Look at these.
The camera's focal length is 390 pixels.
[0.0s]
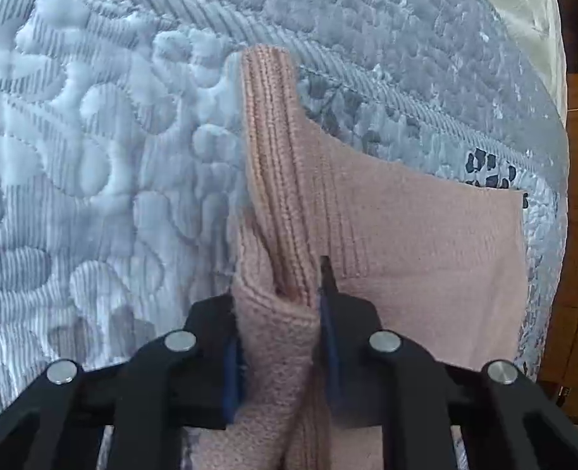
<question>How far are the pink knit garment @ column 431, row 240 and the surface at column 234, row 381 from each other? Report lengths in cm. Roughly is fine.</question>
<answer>22 cm</answer>
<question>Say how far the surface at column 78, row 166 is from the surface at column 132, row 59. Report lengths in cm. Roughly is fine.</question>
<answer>4 cm</answer>
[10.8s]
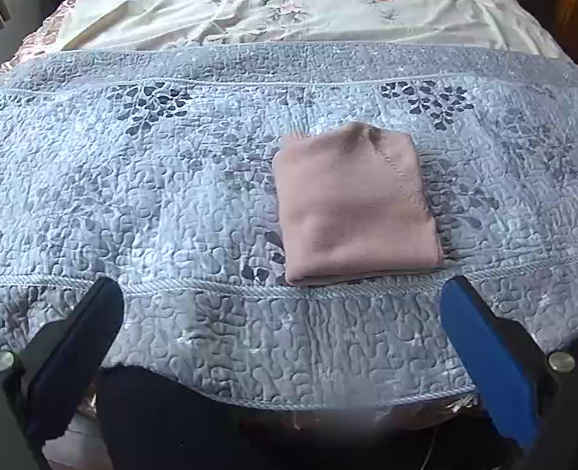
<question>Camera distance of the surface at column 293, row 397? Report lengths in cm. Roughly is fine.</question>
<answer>45 cm</answer>
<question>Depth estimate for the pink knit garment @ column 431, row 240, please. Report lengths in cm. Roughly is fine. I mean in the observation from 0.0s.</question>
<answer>26 cm</answer>
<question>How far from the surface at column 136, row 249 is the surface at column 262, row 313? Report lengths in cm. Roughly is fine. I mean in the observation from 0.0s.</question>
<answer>6 cm</answer>
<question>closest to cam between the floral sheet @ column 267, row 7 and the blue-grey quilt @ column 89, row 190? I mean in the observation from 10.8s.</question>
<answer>the blue-grey quilt</answer>
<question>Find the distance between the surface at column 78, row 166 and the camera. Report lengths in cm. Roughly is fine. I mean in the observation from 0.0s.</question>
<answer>11 cm</answer>
